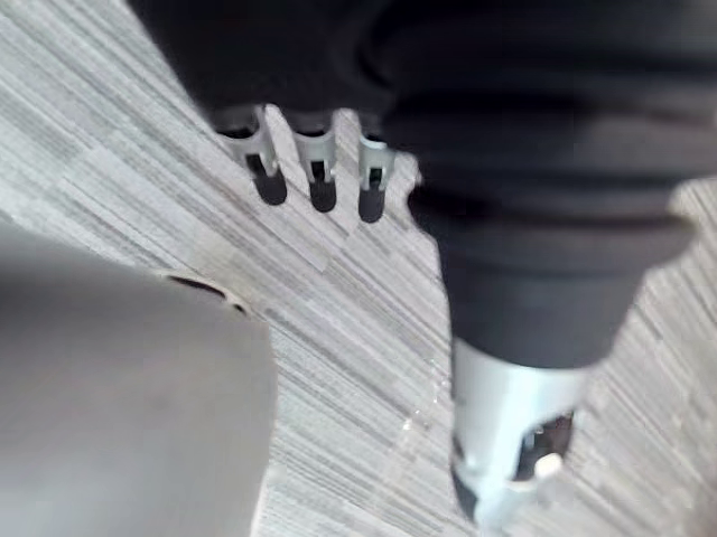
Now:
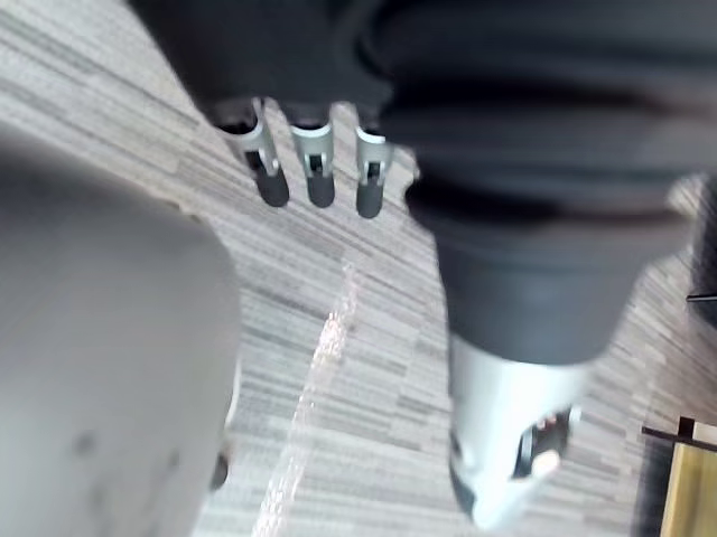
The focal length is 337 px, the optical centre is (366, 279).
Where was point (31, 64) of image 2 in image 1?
hidden
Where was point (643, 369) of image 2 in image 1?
[673, 501]
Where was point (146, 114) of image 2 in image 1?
[321, 218]
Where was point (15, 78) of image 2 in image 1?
[235, 177]
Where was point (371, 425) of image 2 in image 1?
[437, 521]
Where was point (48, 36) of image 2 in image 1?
hidden
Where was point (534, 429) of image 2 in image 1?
on the gripper
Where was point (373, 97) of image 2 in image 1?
on the gripper
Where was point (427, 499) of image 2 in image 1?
out of view
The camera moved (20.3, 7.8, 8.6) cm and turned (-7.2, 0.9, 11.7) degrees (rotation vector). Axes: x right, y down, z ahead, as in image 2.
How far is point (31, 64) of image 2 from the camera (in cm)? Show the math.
In image 1: hidden, so can't triangulate
Depth by eye: about 43.6 cm
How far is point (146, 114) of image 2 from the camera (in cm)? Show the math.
In image 1: (321, 218)
Lens distortion: small
Corrected for the turn = (321, 218) rotated by (7.2, -0.9, -11.7) degrees = (298, 185)
Shift in x = 298 - 146 = 152 px
Pixels from centre = 298 - 366 = -68 px
Depth = (focal length * move right - pixels from centre * move ahead) / shift = (337 * 20.3 - (-68) * 8.6) / 152 = (6841.1 - (-584.8)) / 152 = 7425.9 / 152 = 48.9 cm
